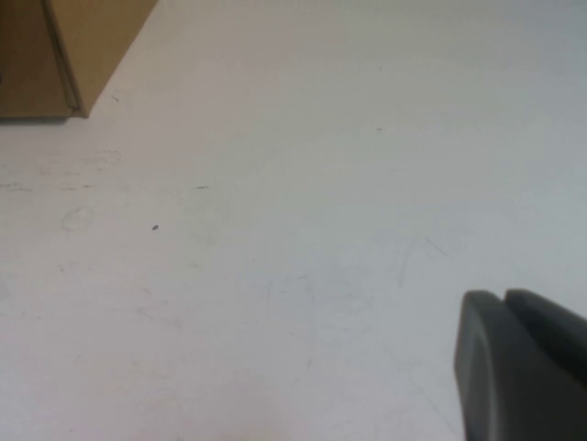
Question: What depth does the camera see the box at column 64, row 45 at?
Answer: Roughly 413 mm

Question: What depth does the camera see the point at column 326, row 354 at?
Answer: Roughly 269 mm

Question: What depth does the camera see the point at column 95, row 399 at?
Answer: Roughly 256 mm

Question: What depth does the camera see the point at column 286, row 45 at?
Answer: Roughly 559 mm

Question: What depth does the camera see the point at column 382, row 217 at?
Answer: Roughly 347 mm

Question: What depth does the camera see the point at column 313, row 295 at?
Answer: Roughly 299 mm

